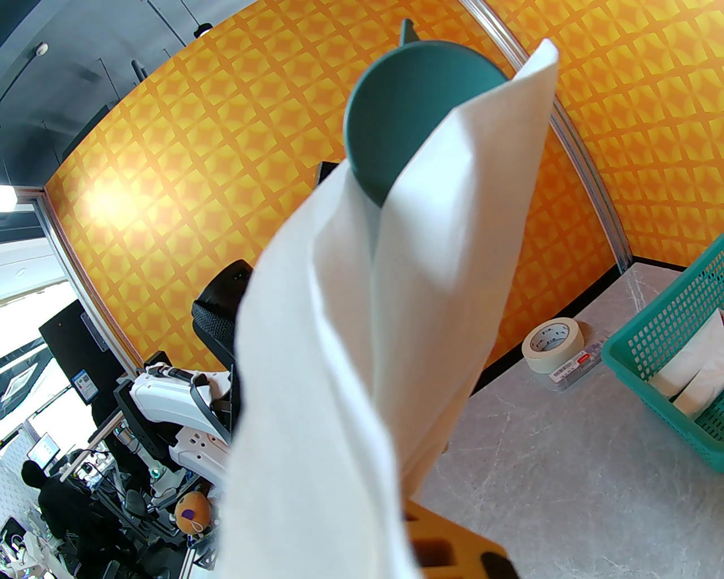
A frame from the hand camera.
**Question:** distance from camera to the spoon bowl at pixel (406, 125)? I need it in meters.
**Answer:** 0.085 meters

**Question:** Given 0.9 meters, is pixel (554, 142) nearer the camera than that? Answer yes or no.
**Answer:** yes

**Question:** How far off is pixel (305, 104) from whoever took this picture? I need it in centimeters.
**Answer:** 62.3 centimeters

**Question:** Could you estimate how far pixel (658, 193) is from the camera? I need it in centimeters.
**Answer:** 52.4 centimeters

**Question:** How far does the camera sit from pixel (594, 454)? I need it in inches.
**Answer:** 15.8 inches

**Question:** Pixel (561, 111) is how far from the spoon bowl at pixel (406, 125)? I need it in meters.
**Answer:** 0.761 meters

